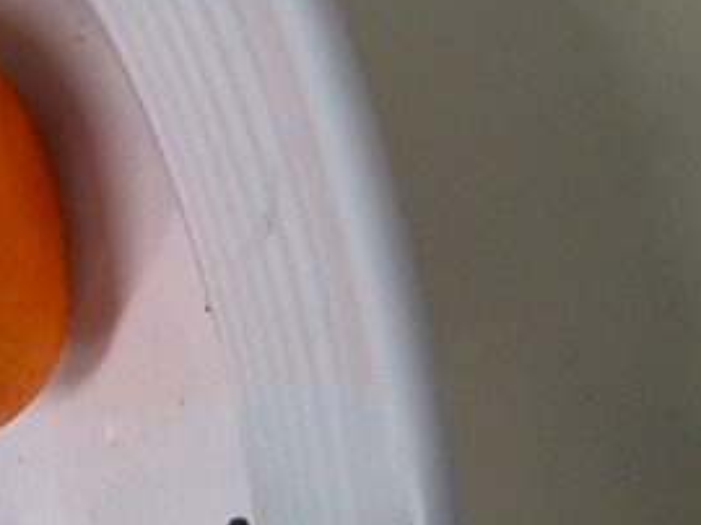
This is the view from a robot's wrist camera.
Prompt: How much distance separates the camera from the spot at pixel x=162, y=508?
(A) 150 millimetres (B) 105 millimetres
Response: (A)

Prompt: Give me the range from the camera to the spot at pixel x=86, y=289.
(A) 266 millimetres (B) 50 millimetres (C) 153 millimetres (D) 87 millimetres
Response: (C)

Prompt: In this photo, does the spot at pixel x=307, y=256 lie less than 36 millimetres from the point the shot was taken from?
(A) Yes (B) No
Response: (B)

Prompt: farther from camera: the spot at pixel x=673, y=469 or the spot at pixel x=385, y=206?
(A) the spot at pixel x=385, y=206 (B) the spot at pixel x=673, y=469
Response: (B)

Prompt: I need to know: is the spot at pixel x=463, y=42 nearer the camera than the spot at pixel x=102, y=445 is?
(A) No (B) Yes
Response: (B)

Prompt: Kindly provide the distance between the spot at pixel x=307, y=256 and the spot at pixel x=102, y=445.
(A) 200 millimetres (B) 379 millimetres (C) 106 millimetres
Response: (C)

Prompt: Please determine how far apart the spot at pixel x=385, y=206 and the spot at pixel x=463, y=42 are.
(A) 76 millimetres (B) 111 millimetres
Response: (A)

